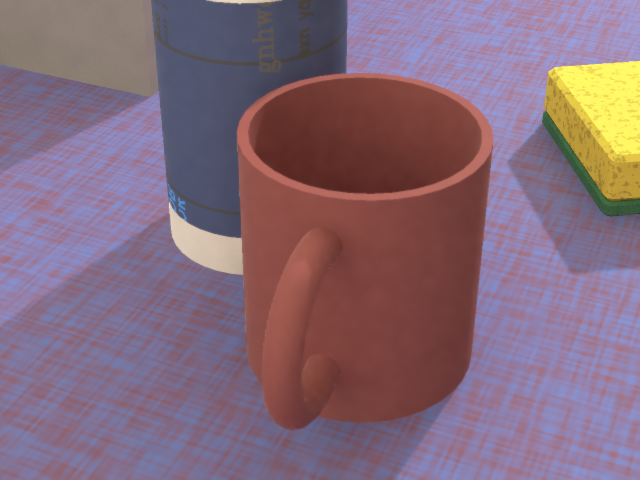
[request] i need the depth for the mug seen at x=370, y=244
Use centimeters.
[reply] roughly 29.1 centimeters
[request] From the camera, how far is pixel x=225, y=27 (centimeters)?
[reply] roughly 33.3 centimeters
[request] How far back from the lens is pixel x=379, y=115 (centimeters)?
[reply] roughly 34.4 centimeters
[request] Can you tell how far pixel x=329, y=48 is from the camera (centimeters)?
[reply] roughly 35.0 centimeters
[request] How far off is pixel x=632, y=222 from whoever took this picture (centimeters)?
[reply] roughly 41.0 centimeters
